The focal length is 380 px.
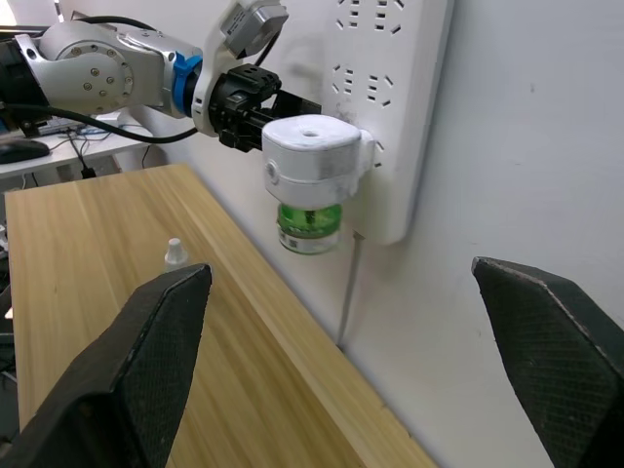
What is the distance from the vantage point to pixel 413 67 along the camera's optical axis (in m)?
0.21

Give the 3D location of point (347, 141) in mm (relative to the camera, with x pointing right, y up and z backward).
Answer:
(21, 52, -217)

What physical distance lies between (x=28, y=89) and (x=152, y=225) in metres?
0.33

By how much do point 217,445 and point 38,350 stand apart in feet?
0.70

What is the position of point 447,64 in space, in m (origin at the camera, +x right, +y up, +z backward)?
(0.083, 0.103, -0.231)

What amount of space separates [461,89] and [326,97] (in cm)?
9.6

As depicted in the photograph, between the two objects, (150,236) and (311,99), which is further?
(150,236)

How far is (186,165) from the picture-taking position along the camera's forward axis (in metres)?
0.76

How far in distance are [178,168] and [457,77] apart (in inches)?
24.48

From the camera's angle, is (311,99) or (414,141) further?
(311,99)

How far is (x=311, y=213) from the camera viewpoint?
0.773ft

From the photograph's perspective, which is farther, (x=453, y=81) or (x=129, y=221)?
(x=129, y=221)

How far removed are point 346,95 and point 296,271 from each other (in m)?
0.27

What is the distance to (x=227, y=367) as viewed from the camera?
39.9cm

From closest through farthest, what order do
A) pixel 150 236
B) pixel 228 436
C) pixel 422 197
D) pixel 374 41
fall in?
pixel 374 41
pixel 422 197
pixel 228 436
pixel 150 236

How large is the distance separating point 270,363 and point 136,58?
0.31m

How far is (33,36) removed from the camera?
279mm

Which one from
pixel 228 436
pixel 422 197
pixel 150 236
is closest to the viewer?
pixel 422 197

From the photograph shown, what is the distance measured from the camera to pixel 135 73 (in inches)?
11.46

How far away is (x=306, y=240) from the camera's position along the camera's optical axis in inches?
9.74

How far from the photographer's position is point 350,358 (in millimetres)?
440

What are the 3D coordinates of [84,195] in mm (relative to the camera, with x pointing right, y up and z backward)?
(-376, 62, -627)

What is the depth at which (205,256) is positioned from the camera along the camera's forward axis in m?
0.53
